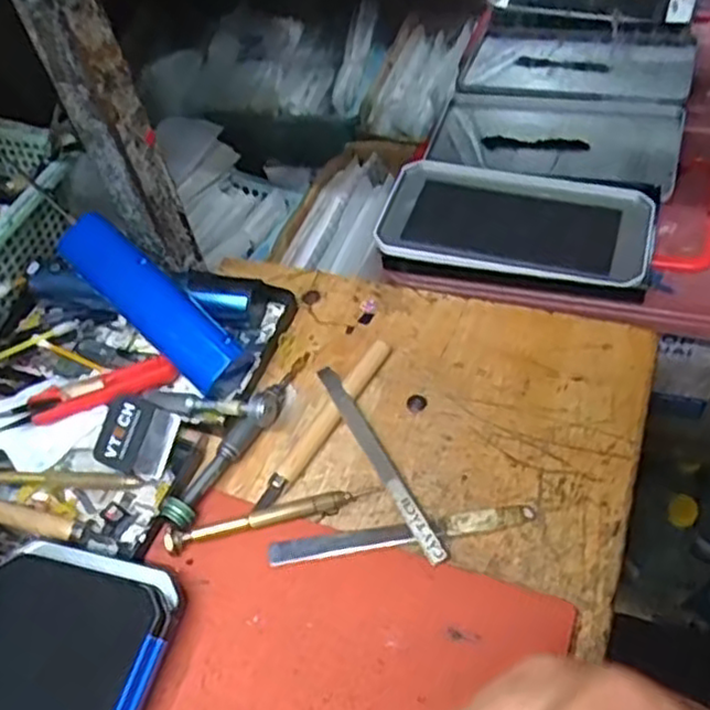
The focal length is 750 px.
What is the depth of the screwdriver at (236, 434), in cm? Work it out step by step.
Opposite edges: (309, 355), (166, 523)
Physical span across the view ≈ 11.9 cm
Span in pixels = √((309 - 166)² + (523 - 355)²) = 221 px
Distance = focal length · physical span / span in pixels = 750 · 11.9 / 221 = 40.4 cm
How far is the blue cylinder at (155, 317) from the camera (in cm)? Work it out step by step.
Opposite edges: (70, 227), (234, 384)
Physical span across the view ≈ 13.1 cm
Span in pixels = √((234 - 70)² + (384 - 227)²) = 227 px
Distance = focal length · physical span / span in pixels = 750 · 13.1 / 227 = 43.3 cm
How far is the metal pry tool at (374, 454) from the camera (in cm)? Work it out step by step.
Opposite edges: (325, 368), (441, 562)
Physical span across the view ≈ 11.7 cm
Span in pixels = √((441 - 325)² + (562 - 368)²) = 226 px
Distance = focal length · physical span / span in pixels = 750 · 11.7 / 226 = 38.8 cm
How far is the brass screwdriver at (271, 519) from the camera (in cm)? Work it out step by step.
Opposite edges: (162, 539), (379, 491)
Physical span across the view ≈ 11.1 cm
Span in pixels = √((379 - 162)² + (539 - 491)²) = 222 px
Distance = focal length · physical span / span in pixels = 750 · 11.1 / 222 = 37.5 cm
